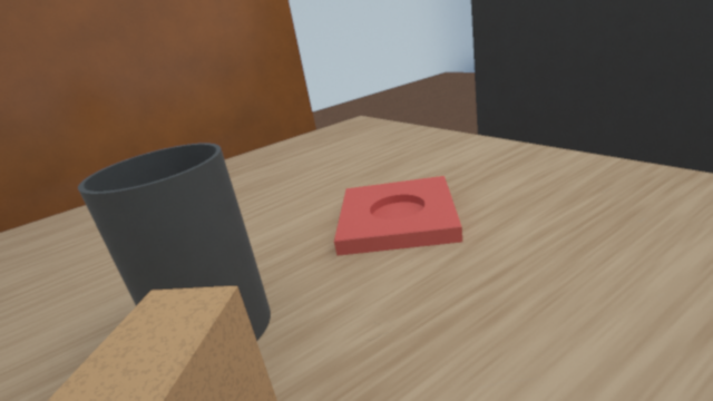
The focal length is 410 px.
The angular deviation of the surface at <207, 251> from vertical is 0 deg.
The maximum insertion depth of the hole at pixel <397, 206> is 0.5 centimeters.
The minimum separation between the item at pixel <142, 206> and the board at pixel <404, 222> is 4.6 centimeters.
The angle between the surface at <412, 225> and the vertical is 89 deg.
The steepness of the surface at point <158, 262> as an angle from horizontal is 90 deg.
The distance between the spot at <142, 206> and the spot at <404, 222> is 13.3 centimeters.
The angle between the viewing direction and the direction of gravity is 66 deg.
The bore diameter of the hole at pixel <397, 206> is 3.3 centimeters.
